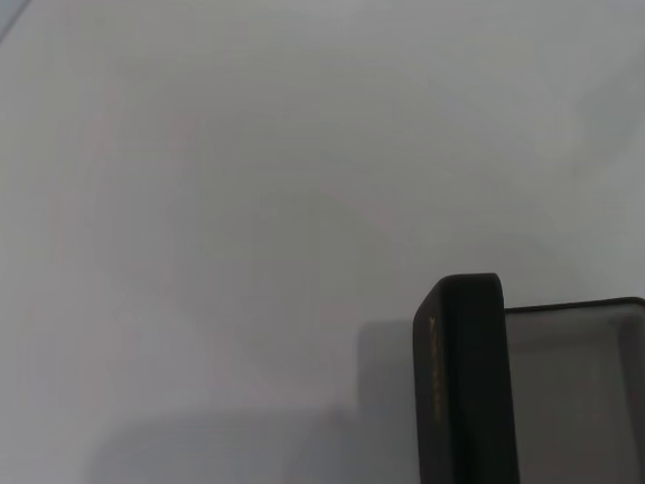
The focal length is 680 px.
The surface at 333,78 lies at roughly three hundred seven millimetres from the camera.
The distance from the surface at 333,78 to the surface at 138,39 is ninety-seven millimetres.
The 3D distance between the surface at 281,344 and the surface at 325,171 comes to seventy-seven millimetres.
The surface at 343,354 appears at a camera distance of two hundred seventy-six millimetres.
